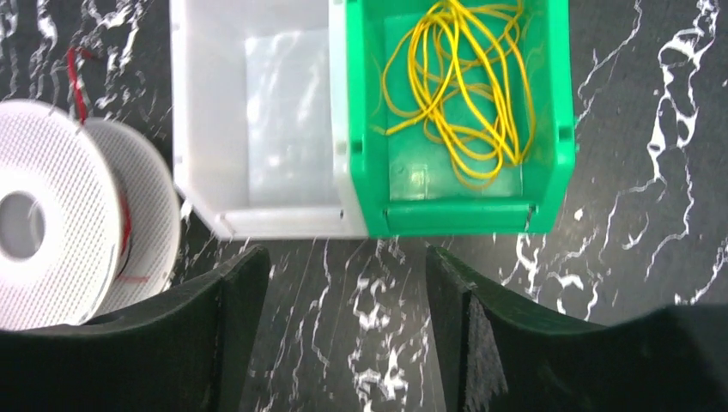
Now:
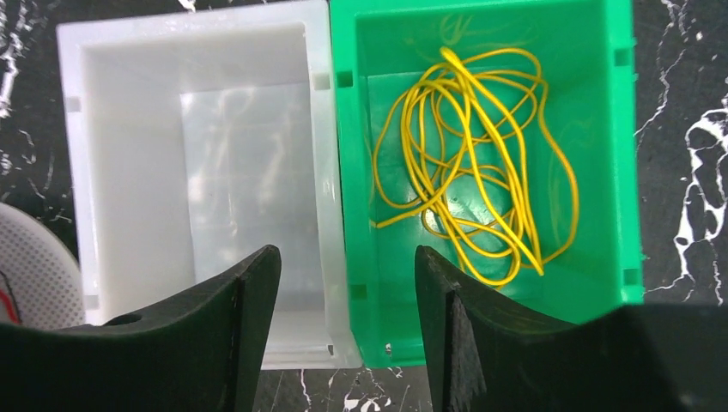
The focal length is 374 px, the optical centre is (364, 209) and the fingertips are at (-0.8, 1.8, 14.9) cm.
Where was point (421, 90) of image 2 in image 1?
[425, 24]
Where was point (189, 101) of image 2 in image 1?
[251, 45]
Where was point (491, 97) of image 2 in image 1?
[482, 28]
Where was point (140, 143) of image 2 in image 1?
[216, 64]
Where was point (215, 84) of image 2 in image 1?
[270, 30]
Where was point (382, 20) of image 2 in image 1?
out of view
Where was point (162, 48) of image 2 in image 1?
out of view
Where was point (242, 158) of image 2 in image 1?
[287, 86]
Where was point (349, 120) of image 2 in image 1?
[355, 28]
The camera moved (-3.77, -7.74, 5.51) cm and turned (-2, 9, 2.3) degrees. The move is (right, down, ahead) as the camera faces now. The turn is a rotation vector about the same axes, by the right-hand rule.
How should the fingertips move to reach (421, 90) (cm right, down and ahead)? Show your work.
Same point in image 1: (425, 24)
Lens distortion: small
With the camera's turn undone = (425, 24) rotated by (2, -9, -2.3) degrees = (359, 9)
Disparity in y = 9 - 90 = -81 px
Pixels from centre = 9 - 209 = -200 px
Depth = (focal length × move down - pixels from centre × move ahead) / disparity = (374 × (-7.74) - (-200) × 5.51) / (-81) = (-2894.76 - (-1102)) / (-81) = -1792.76 / (-81) = 22.1 cm
Right of the camera = (x - centre x) × depth / focal length = (421 - 364) × 22.1 / 374 = 3.4 cm
Down from the camera = (y - centre y) × depth / focal length = (90 - 209) × 22.1 / 374 = -7.0 cm
Offset = (right, down, depth) - fingertips = (3.4, -7.0, 22.1) - (-0.8, 1.8, 14.9) = (4.2, -8.8, 7.2) cm
Would the fingertips close on that exact spot? no
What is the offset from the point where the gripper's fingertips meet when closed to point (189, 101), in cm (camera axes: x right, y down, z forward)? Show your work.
Same point in image 1: (251, 45)
Lens distortion: small
With the camera's turn undone = (251, 45) rotated by (2, -9, -2.3) degrees = (173, 24)
Disparity in y = 24 - 101 = -77 px
Pixels from centre = 24 - 209 = -185 px
Depth = (focal length × move down - pixels from centre × move ahead) / disparity = (374 × (-7.74) - (-185) × 5.51) / (-77) = (-2894.76 - (-1019.35)) / (-77) = -1875.41 / (-77) = 24.4 cm
Right of the camera ≈ -11.5 cm
Down from the camera ≈ -7.1 cm
Offset = (right, down, depth) - fingertips = (-11.5, -7.1, 24.4) - (-0.8, 1.8, 14.9) = (-10.7, -8.9, 9.5) cm
Would the fingertips close on that exact spot? no
